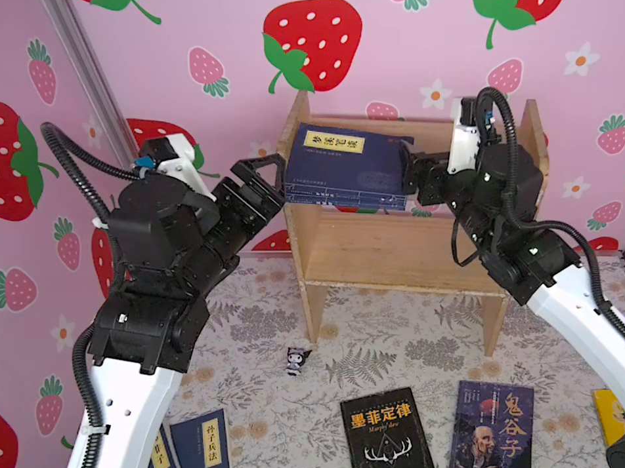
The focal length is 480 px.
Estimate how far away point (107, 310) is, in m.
0.43
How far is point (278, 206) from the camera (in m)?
0.53
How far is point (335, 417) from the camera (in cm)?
95.6
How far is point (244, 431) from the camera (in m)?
0.94
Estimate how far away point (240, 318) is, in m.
1.12
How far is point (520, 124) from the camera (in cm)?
83.6
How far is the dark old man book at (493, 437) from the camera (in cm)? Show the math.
Physical size ≈ 15.2 cm
Edges: (452, 433), (534, 441)
Size in the image = sqrt((534 - 452)^2 + (441 - 433)^2) = 82 px
Distance from the camera = focal length * physical size / size in the image = 480 * 15.2 / 82 = 89.0 cm
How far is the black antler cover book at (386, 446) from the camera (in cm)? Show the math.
Physical size ≈ 15.2 cm
Edges: (347, 456), (426, 436)
Size in the image = sqrt((426 - 347)^2 + (456 - 436)^2) = 81 px
Distance from the camera = focal length * physical size / size in the image = 480 * 15.2 / 81 = 90.1 cm
